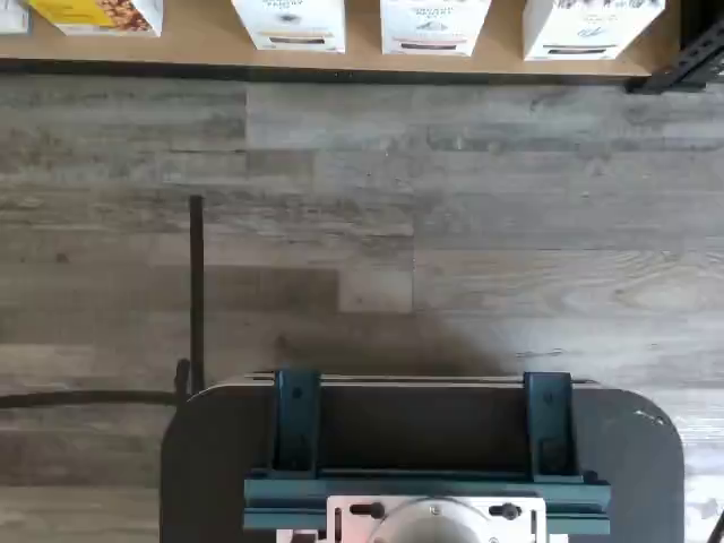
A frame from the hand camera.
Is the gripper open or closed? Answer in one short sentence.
The gripper is open, with its two fingers wide apart.
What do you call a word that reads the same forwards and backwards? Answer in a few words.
It's a palindrome.
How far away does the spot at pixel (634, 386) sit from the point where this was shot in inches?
38.9 inches.
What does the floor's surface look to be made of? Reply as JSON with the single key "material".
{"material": "wood or wood-look planks"}
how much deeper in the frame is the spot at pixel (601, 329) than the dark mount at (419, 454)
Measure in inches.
13.6 inches.
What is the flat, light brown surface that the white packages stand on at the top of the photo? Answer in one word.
Shelf
